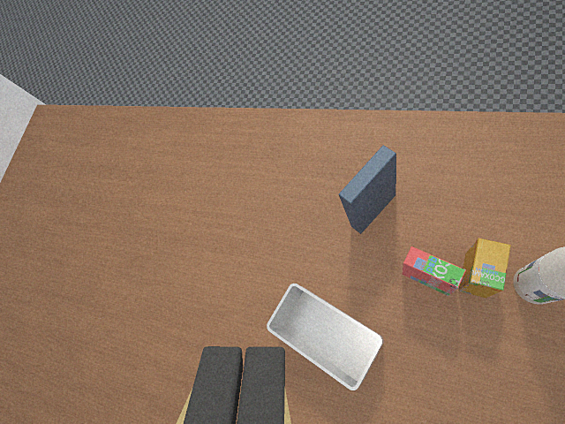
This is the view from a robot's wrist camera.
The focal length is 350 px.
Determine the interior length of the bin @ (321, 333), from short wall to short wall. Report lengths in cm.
approx. 11.0 centimetres
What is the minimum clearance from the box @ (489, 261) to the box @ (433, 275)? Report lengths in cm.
approx. 0.5 centimetres
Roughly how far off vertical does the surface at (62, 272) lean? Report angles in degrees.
approx. 90°
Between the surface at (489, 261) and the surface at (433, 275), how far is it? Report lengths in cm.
approx. 5.4 centimetres
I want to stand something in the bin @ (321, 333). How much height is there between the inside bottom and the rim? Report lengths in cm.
approx. 5.4 centimetres
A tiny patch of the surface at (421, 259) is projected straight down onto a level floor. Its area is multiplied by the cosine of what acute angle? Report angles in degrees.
approx. 0°
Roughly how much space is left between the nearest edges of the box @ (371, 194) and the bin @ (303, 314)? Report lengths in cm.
approx. 9.7 centimetres
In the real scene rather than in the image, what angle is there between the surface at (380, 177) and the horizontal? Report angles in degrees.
approx. 90°
